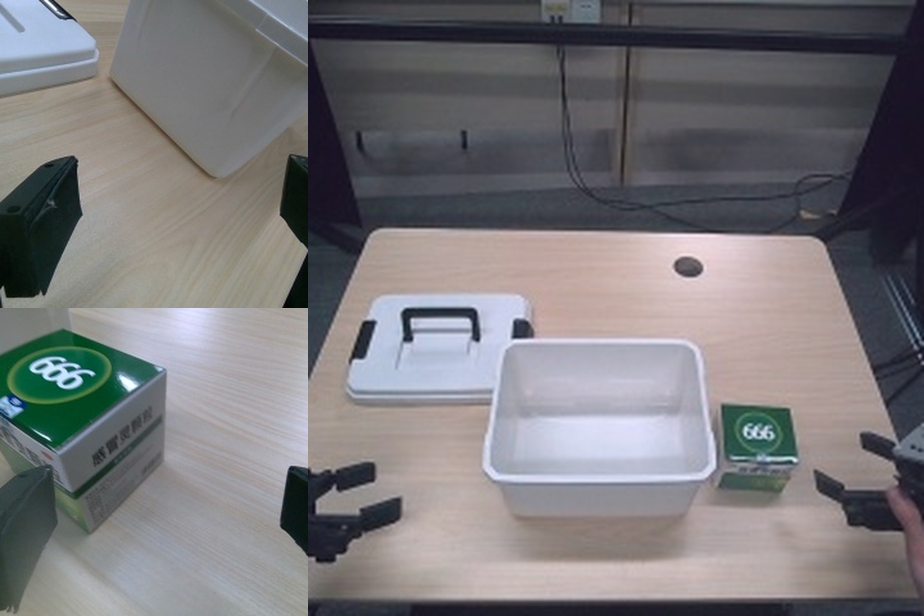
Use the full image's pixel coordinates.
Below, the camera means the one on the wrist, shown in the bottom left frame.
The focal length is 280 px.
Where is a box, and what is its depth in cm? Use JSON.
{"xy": [70, 417], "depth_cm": 12.5}
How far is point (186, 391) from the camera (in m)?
0.257
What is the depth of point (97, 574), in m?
0.155
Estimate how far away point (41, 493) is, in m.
0.084
